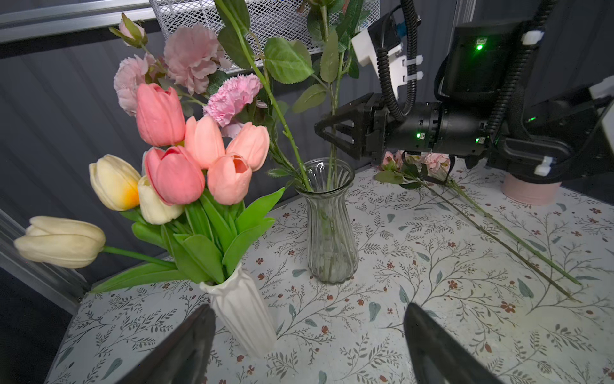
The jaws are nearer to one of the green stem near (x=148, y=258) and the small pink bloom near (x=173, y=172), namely the small pink bloom.
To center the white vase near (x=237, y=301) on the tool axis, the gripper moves 85 mm to the left and 145 mm down.
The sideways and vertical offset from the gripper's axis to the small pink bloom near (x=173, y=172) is 98 mm to the left and 28 mm up.
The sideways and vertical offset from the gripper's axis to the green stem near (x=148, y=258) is 156 mm to the left and 62 mm down.
